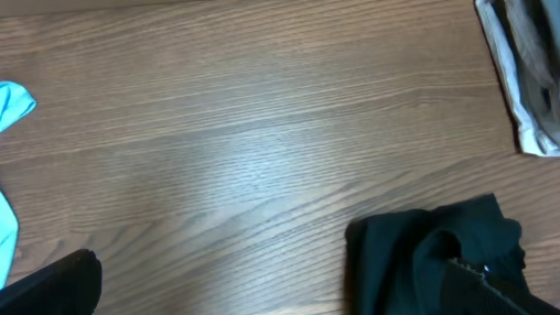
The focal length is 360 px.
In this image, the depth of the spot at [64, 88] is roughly 39.0 cm.
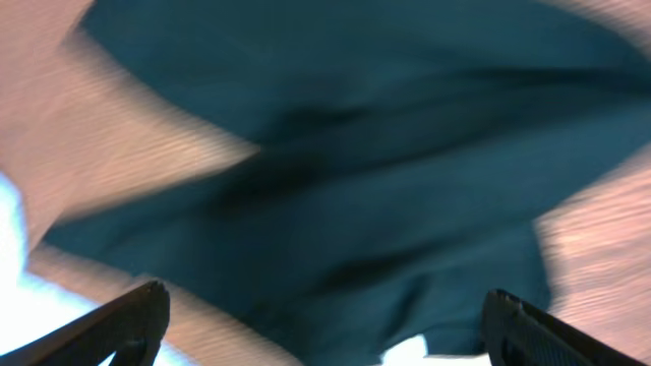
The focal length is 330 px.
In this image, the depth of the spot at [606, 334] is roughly 30.4 cm.
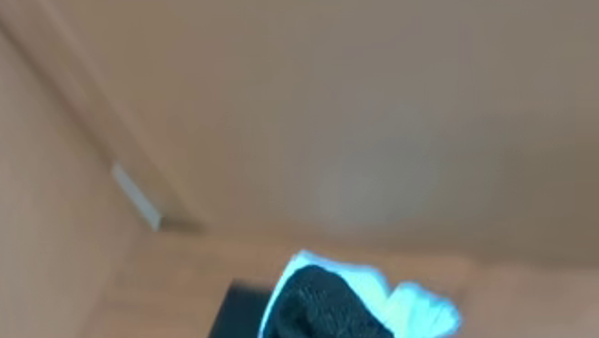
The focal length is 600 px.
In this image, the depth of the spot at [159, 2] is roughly 56.3 cm.
